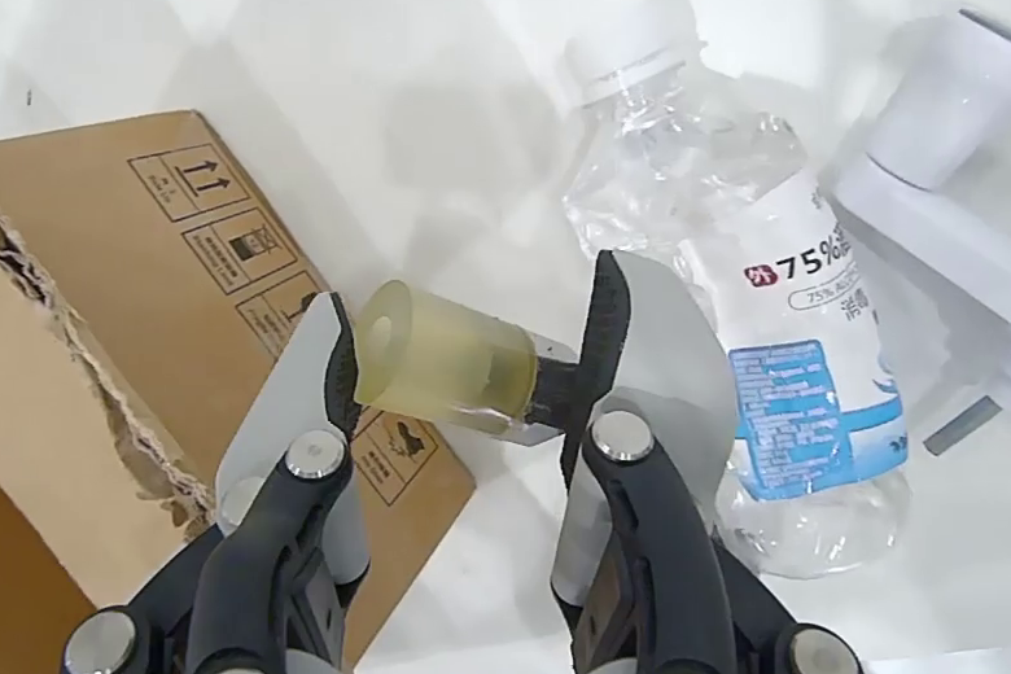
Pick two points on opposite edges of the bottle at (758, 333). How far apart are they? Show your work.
True size ≈ 17.2 cm
Endpoints: (609, 21), (867, 561)
Size in pixels = √((867 - 609)² + (561 - 21)²) = 598 px
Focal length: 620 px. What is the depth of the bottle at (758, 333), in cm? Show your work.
Depth = focal length · true size / size in pixels = 620 · 17.2 / 598 = 17.8 cm
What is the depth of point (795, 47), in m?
0.18
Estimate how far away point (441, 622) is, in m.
0.38
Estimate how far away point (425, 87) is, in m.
0.24
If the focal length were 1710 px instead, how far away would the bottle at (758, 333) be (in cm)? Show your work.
Depth = focal length · true size / size in pixels = 1710 · 17.2 / 598 = 49.2 cm
